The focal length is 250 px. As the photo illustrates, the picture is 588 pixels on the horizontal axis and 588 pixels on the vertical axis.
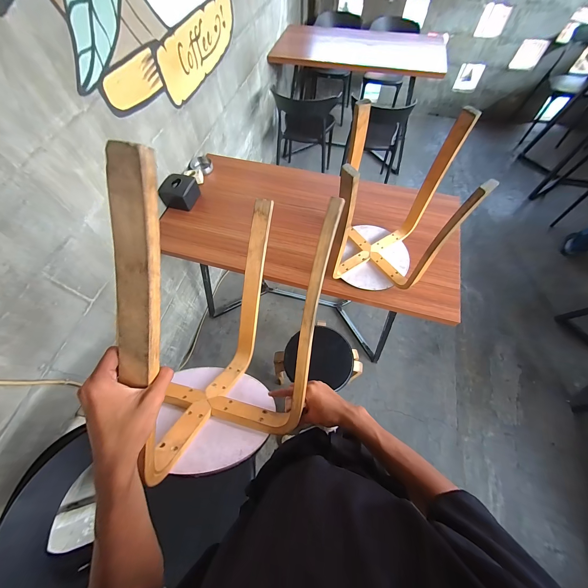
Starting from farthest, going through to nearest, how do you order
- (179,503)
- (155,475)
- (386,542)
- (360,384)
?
1. (360,384)
2. (179,503)
3. (155,475)
4. (386,542)

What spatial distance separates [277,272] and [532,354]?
1579mm

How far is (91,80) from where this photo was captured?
69.3 cm

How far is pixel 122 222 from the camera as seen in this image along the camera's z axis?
9.72 inches

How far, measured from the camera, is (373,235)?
95.0cm

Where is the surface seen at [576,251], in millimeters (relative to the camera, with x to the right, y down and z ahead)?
(1846, -280, 1651)

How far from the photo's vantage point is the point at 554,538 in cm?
112.1

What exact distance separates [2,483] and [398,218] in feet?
4.960

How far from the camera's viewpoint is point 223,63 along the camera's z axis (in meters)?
1.241

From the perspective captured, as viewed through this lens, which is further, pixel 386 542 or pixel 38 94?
pixel 38 94

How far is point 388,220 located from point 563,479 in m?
1.494

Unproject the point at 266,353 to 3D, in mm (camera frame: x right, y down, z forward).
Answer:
(-154, 338, 1435)

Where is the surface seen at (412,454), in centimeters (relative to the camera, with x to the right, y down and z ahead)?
(19.2, 26.0, 40.9)

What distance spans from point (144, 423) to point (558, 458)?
186.8cm

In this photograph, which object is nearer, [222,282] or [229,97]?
[229,97]

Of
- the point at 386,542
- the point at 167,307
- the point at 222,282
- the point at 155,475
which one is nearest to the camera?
the point at 386,542

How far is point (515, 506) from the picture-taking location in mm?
1194

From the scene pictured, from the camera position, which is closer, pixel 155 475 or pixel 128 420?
pixel 128 420

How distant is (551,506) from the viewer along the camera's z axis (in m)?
1.170

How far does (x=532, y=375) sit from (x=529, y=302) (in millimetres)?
427

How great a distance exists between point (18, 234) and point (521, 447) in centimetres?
212.1

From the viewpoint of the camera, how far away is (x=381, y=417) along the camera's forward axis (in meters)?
1.361

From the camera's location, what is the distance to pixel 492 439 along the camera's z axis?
129.2 centimetres
